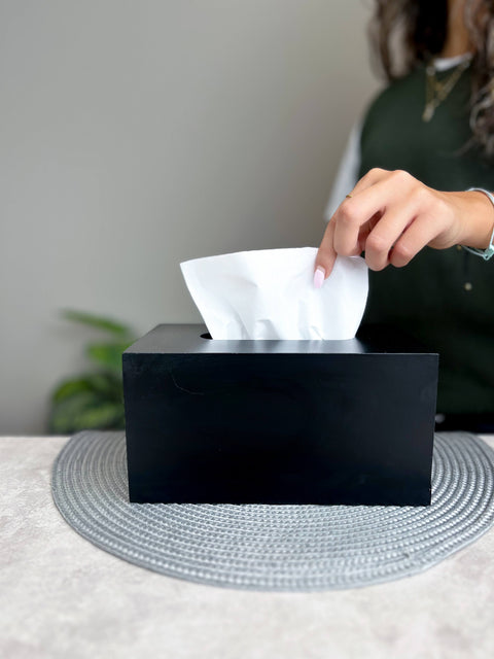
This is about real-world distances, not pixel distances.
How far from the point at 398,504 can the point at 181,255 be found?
1318mm

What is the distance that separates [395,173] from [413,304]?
21.4 inches

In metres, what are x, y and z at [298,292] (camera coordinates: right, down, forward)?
(0.05, -0.04, 0.56)

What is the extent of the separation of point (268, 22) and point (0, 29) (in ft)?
2.60

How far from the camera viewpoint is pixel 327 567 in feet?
1.43

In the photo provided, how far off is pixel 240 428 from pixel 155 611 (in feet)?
0.61

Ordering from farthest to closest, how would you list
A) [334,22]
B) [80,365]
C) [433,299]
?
[80,365] > [334,22] > [433,299]

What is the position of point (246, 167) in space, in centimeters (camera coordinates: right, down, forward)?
(0, -49, 167)

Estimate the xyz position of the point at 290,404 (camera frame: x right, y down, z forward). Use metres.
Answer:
(0.04, 0.07, 0.53)

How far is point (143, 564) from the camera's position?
44cm

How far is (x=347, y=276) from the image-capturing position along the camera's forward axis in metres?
0.57

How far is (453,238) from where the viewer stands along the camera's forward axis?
0.62 m

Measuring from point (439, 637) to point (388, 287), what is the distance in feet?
2.60

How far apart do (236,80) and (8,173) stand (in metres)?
0.76

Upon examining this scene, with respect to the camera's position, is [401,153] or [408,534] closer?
[408,534]

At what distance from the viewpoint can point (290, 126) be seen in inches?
64.2

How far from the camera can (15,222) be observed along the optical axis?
177cm

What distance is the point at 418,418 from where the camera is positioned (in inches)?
20.8

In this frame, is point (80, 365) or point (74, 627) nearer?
point (74, 627)

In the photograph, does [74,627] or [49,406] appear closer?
[74,627]

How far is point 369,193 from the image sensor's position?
0.54 metres

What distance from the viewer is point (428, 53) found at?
45.5 inches

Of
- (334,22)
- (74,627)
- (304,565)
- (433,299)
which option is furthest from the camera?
(334,22)
